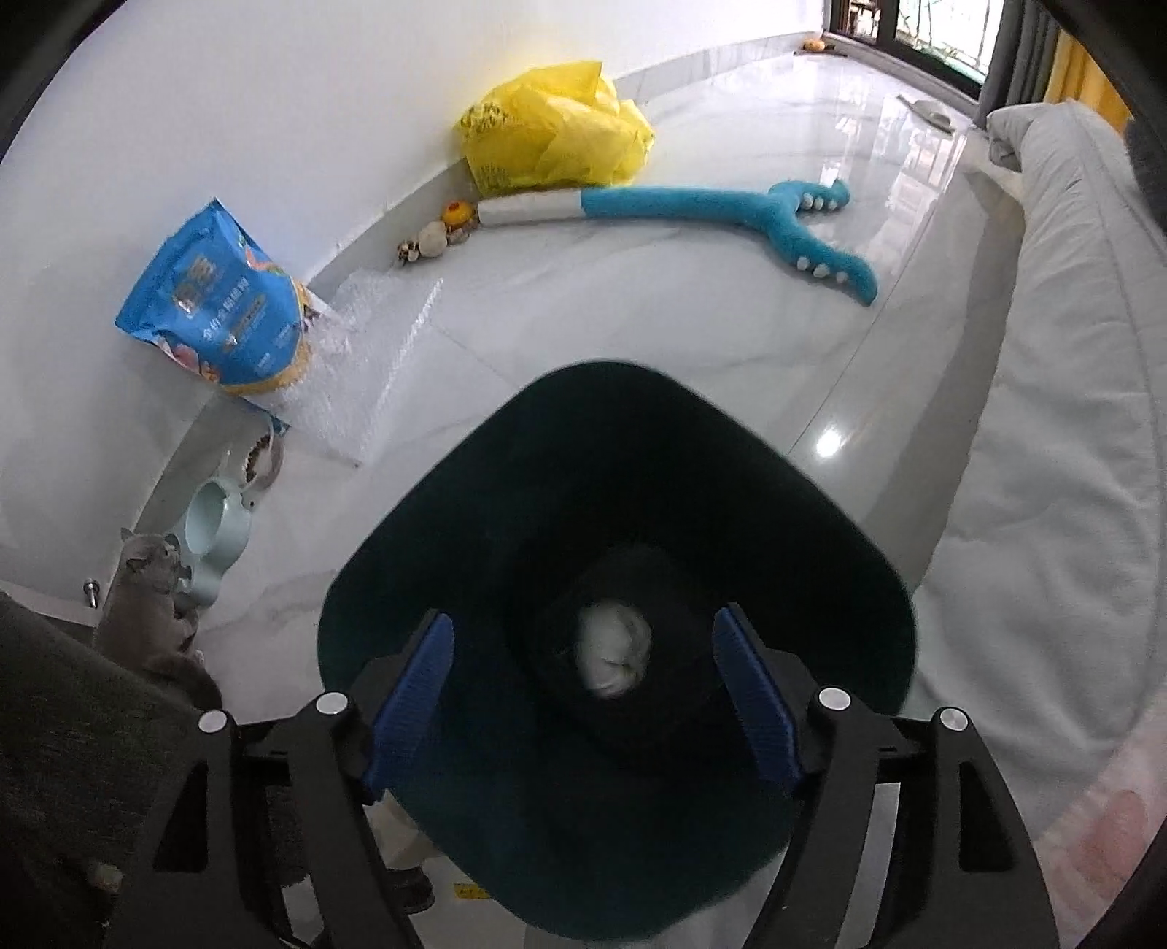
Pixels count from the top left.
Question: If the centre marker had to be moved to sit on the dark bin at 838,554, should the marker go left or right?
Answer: right

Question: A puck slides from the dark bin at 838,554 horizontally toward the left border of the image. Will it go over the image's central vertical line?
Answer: yes

